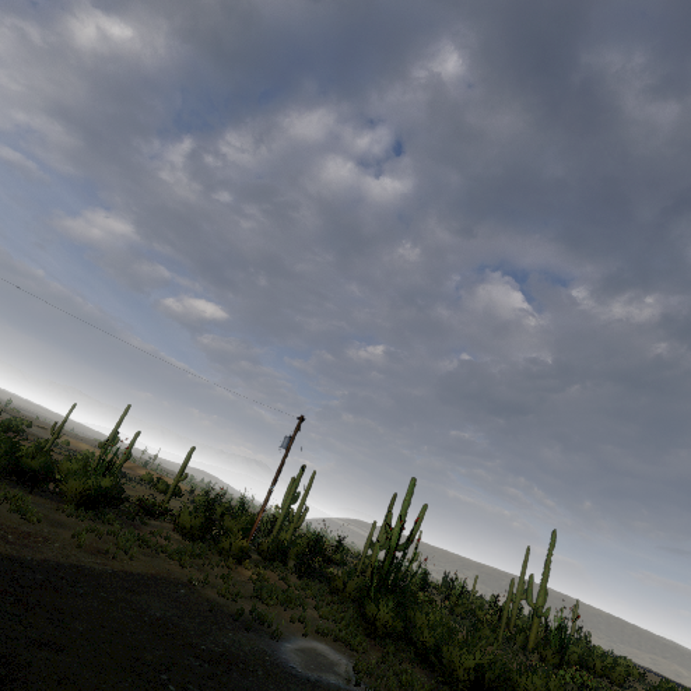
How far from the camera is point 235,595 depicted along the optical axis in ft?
50.5

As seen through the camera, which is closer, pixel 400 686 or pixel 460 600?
pixel 400 686

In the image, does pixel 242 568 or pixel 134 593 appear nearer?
pixel 134 593

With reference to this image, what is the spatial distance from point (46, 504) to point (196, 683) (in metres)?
13.7

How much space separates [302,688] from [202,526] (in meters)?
14.4

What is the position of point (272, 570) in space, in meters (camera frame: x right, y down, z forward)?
(-3.79, 11.91, 23.22)

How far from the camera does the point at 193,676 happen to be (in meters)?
7.85

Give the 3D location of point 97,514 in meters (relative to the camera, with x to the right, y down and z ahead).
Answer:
(-10.87, 7.53, 19.91)

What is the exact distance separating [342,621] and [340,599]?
4787 mm

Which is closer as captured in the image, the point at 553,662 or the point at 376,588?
the point at 376,588

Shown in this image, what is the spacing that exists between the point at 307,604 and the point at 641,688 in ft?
163

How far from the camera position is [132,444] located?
4235cm

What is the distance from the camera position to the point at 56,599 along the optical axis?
8862mm

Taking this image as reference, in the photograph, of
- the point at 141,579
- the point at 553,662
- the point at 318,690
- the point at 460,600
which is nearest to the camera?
the point at 318,690

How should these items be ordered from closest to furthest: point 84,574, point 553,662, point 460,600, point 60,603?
point 60,603 → point 84,574 → point 553,662 → point 460,600

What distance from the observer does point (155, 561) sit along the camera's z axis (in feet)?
53.2

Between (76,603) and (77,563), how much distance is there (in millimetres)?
3711

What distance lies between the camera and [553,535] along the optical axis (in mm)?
36154

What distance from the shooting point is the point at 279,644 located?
1213cm

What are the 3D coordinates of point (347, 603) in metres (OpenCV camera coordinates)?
(0.17, 13.43, 22.57)

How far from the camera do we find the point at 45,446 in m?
58.8

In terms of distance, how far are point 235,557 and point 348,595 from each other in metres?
6.20

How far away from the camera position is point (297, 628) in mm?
14729
